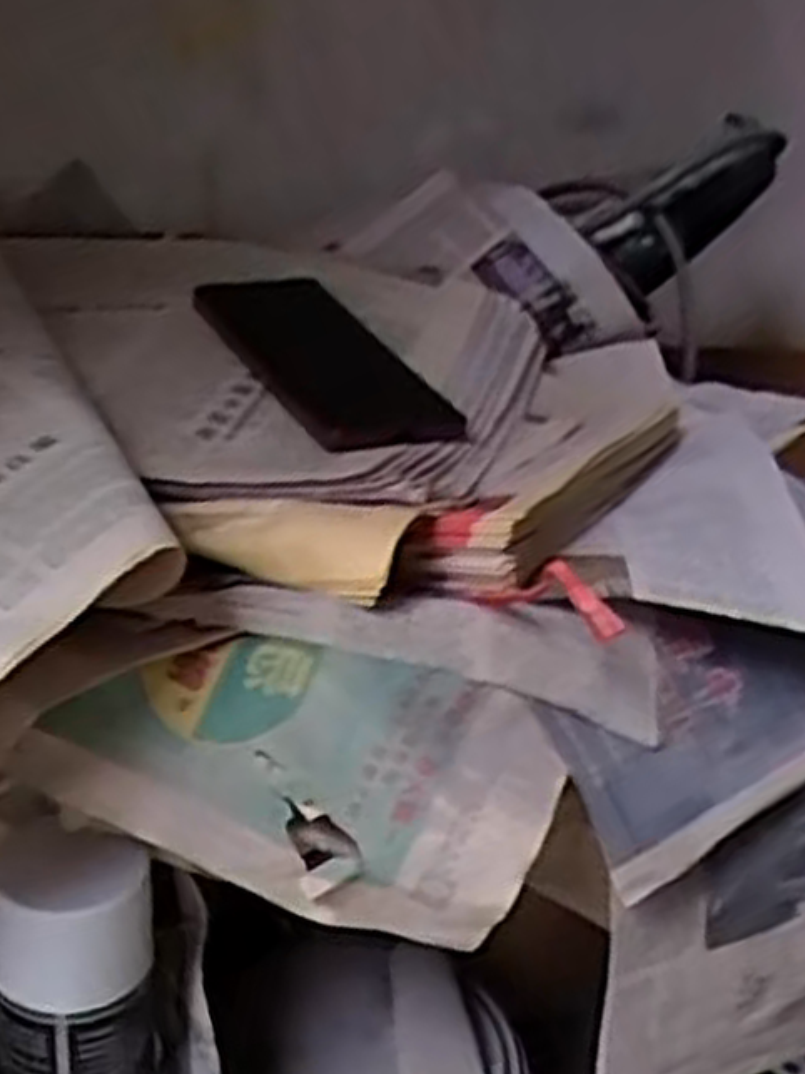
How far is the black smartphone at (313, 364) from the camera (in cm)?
63.2
